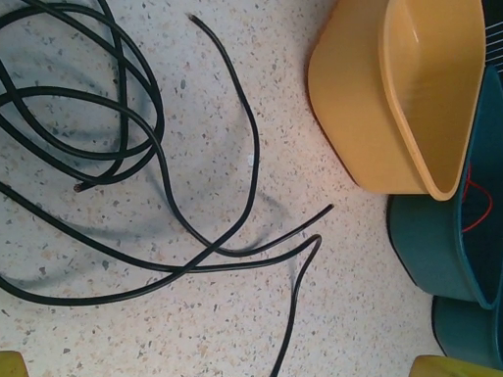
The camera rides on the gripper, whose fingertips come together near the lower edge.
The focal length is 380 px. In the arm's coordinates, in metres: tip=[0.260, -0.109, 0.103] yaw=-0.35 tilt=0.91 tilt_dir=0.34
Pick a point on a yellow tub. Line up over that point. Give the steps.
Yellow tub: pixel (399, 73)
Going straight down, the gripper lands at: (63, 324)
Gap right in the image ≈ 0.336 m
Gap up in the image ≈ 0.217 m
Image right, in the arm's axes = (cos(yaw), sin(yaw)) = (cos(-0.35), sin(-0.35)) = (0.939, -0.343)
Image up, in the arm's axes = (-sin(yaw), cos(yaw)) = (0.343, 0.939)
Move = gap right × image right + gap up × image up = 0.336 × (0.939, -0.343) + 0.217 × (0.343, 0.939) = (0.390, 0.089) m
Goal = tip + move = (0.260, -0.109) + (0.390, 0.089) = (0.650, -0.020) m
Length of the move = √(0.390² + 0.089²) = 0.400 m
Lined up already (within 0.02 m)? 0.400 ≥ 0.02, so no
